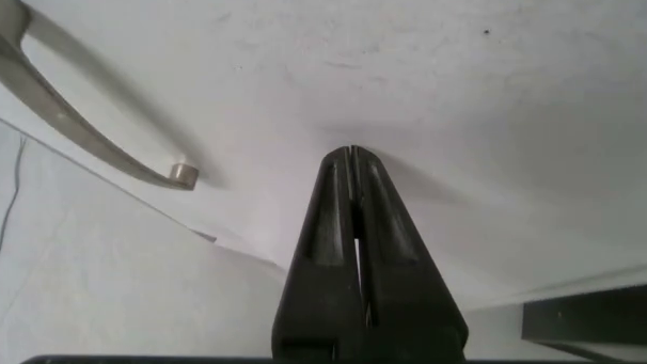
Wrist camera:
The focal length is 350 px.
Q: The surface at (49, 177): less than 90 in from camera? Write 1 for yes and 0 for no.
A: 1
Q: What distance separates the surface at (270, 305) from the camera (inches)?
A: 31.9 in.
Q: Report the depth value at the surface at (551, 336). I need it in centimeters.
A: 63.7 cm.
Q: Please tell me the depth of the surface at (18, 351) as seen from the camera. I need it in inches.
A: 33.3 in.
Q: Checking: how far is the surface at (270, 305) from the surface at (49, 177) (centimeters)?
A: 70.7 cm.
